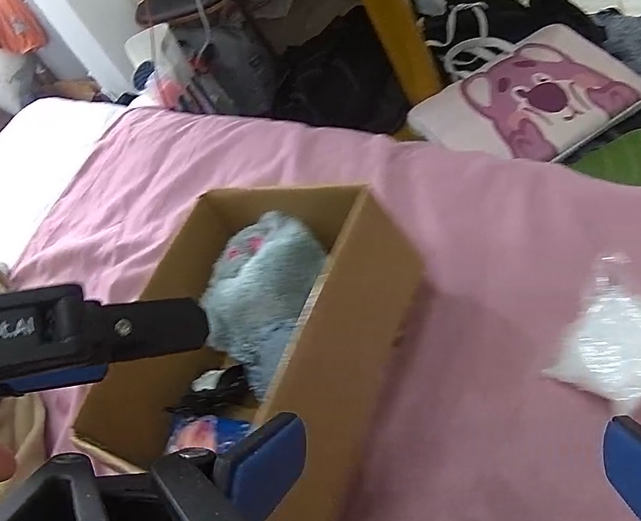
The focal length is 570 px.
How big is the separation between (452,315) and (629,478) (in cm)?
25.2

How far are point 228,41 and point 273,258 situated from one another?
104.7 cm

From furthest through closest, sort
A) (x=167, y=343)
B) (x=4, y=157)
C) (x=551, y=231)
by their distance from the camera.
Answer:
1. (x=4, y=157)
2. (x=551, y=231)
3. (x=167, y=343)

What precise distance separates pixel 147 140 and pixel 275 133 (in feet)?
0.755

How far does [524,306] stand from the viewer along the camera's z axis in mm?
325

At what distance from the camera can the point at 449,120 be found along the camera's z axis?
3.200 ft

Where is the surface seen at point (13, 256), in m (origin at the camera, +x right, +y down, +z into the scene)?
(-0.438, -0.010, 0.731)

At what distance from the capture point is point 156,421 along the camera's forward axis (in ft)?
1.225

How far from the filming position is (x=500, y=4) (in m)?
1.097

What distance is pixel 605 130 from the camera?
2.924 ft

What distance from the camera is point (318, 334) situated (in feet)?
0.925

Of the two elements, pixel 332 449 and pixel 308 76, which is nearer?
pixel 332 449

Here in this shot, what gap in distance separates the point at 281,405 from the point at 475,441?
111 mm

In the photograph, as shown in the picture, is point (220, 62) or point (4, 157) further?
point (220, 62)

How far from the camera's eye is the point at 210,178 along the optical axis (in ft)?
1.871

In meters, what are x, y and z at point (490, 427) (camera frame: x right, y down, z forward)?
(0.091, 0.091, 0.294)

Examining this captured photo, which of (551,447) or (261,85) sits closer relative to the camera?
(551,447)

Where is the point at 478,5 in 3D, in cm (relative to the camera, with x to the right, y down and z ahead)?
(30.3, -53.3, 107.7)

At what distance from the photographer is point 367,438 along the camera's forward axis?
0.329 meters

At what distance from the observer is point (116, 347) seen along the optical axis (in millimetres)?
165

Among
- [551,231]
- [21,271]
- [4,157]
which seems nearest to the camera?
[551,231]

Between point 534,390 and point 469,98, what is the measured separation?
791 millimetres

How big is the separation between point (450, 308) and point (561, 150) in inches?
25.34
